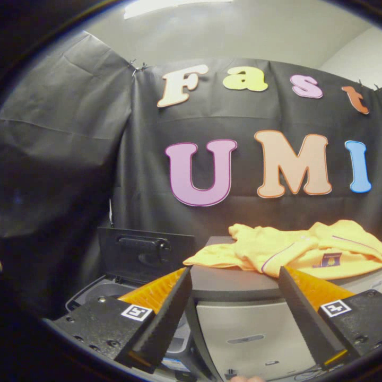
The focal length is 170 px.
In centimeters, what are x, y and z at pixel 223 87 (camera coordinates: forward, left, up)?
(68.9, -11.6, 57.5)

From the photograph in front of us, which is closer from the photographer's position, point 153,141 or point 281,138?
point 281,138

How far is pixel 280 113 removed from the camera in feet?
1.962

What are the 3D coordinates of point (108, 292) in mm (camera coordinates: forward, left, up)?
(460, 327, -389)

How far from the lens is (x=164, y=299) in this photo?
0.089 m

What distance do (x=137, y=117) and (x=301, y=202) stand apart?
86.3 cm

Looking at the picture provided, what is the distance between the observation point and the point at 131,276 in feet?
1.652

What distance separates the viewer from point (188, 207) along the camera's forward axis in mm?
707

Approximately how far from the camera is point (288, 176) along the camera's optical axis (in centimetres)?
56.9

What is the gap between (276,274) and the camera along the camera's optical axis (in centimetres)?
15.1

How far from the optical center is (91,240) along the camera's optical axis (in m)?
0.613

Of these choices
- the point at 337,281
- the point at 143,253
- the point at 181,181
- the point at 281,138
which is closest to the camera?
the point at 337,281

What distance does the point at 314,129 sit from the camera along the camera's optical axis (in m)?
0.549

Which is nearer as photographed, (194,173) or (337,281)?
(337,281)

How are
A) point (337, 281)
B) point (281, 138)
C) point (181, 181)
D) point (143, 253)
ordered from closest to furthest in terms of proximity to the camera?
point (337, 281) < point (143, 253) < point (281, 138) < point (181, 181)

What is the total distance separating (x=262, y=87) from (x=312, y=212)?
0.700m

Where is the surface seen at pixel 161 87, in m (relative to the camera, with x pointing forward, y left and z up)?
(0.779, 0.206, 0.635)

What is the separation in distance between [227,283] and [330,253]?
0.129m

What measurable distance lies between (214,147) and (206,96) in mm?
317

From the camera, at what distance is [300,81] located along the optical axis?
0.583 metres

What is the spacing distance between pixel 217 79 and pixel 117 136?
57.1 cm

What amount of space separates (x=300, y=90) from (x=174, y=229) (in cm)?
94.9

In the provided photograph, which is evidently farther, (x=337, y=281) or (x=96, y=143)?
(x=96, y=143)
